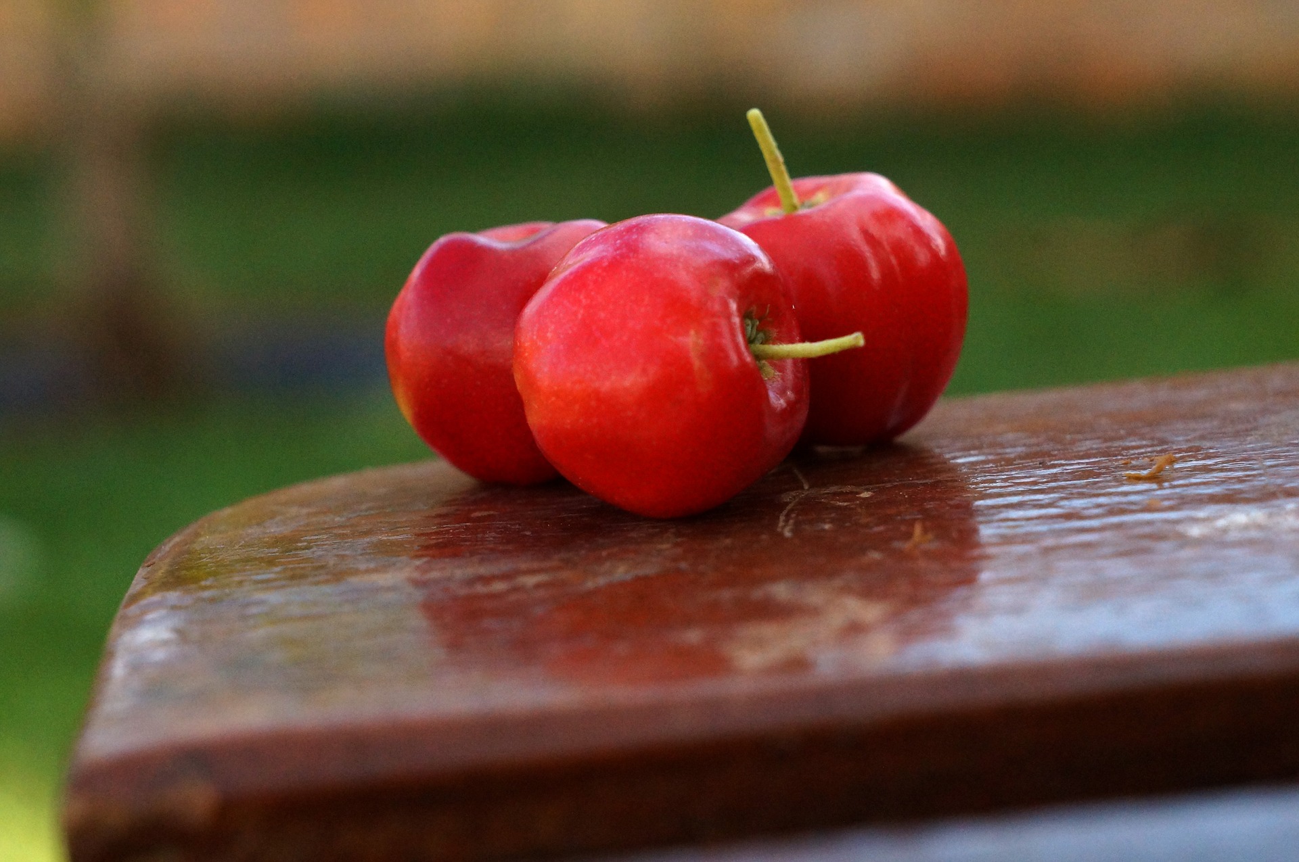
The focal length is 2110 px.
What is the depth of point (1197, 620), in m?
0.119
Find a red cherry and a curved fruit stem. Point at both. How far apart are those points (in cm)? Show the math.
Red cherry: pixel (861, 291), depth: about 16.8 cm
Curved fruit stem: pixel (807, 348), depth: about 15.0 cm
Offset in the image plane: about 0.8 cm
Depth offset = 16.8 - 15.0 = 1.8 cm
Distance = sqrt(offset in the image plane^2 + depth offset^2) = sqrt(0.8^2 + 1.8^2) = 2.0 cm
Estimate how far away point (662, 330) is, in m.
0.148
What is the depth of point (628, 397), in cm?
14.8
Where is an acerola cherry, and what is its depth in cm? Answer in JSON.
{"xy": [663, 364], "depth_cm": 14.7}
